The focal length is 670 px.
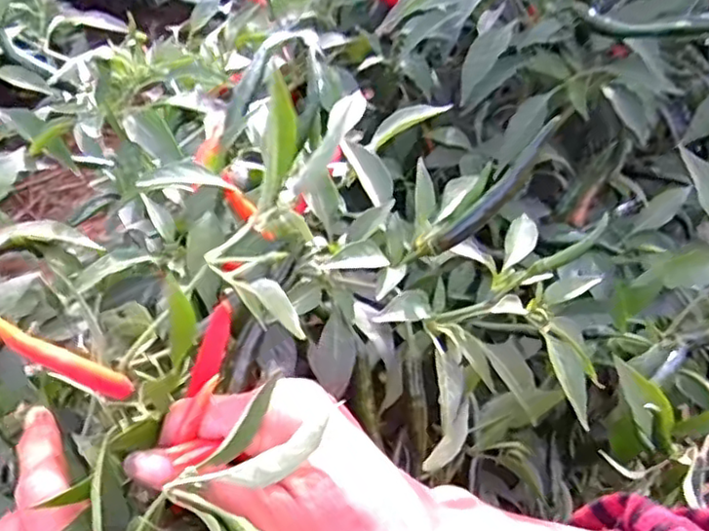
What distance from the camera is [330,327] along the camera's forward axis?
30.4 cm

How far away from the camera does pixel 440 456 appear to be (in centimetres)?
35.8

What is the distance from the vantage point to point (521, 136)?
1.464ft

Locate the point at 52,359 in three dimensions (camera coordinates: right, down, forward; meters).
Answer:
(-0.106, 0.034, 0.229)

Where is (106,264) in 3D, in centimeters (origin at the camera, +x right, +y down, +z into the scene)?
(-12.1, 0.2, 32.8)

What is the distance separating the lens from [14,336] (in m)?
0.22

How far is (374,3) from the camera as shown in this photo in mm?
589

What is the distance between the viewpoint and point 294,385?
0.25m

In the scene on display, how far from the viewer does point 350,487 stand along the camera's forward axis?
0.23 m

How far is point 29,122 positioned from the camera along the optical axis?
0.41 metres

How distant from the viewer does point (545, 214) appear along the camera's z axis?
1.639 ft

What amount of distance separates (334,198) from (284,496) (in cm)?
14.4

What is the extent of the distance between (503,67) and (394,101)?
12.8cm

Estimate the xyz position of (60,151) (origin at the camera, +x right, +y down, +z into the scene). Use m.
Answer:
(-0.179, -0.065, 0.422)

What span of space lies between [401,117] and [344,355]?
0.12 m
